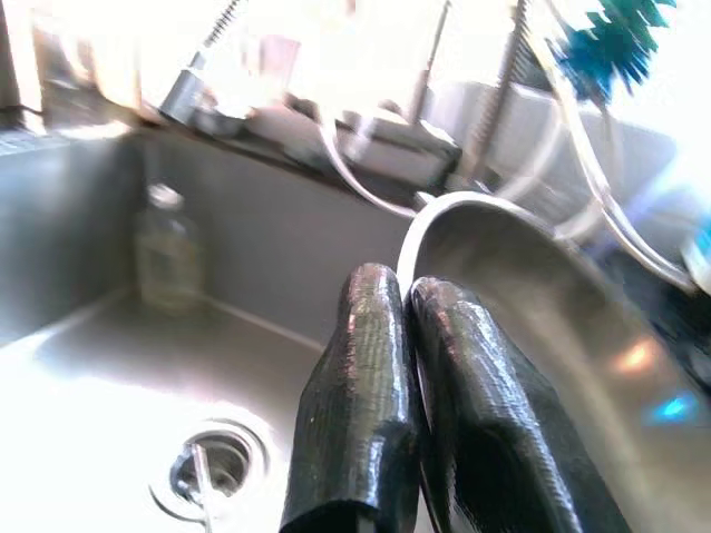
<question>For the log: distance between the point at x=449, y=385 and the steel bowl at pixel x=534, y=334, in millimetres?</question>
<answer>139</answer>
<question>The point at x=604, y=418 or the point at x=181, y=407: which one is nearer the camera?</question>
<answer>point at x=604, y=418</answer>
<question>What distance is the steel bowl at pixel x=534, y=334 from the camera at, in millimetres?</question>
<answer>189</answer>
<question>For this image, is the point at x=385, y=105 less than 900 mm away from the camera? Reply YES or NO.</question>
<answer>YES</answer>
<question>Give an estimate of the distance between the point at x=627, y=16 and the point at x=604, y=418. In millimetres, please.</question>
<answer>228</answer>
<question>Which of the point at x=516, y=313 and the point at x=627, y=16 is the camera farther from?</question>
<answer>point at x=627, y=16</answer>
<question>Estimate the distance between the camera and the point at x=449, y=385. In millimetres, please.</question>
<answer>65</answer>
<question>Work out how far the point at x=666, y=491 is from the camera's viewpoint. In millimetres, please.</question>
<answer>157</answer>
